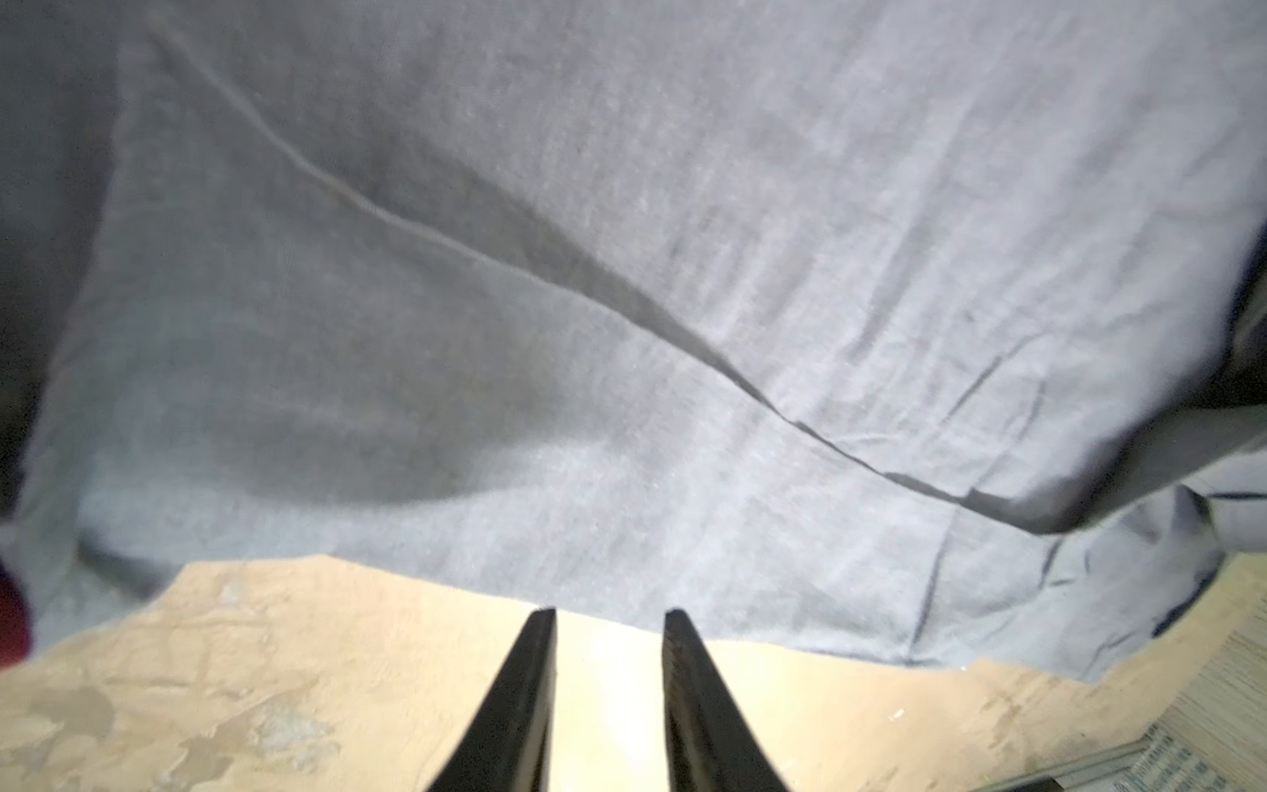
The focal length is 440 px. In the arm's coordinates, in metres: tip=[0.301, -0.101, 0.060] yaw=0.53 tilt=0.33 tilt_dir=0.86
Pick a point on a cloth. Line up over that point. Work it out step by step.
Cloth: pixel (723, 309)
Going straight down, the gripper lands at: (560, 516)
Offset right in the picture ≈ 0.048 m
Offset up in the picture ≈ 0.055 m
Picture right, in the arm's axes = (cos(yaw), sin(yaw)) = (cos(0.53), sin(0.53)) = (0.863, 0.506)
Picture up, in the arm's axes = (-sin(yaw), cos(yaw)) = (-0.506, 0.863)
Move = offset right × picture right + offset up × picture up = 0.048 × (0.863, 0.506) + 0.055 × (-0.506, 0.863) = (0.014, 0.072) m
Target = tip + move = (0.301, -0.101) + (0.014, 0.072) = (0.315, -0.029) m
Distance to move = √(0.014² + 0.072²) = 0.073 m
Lined up already (within 0.02 m)? 0.073 ≥ 0.02, so no
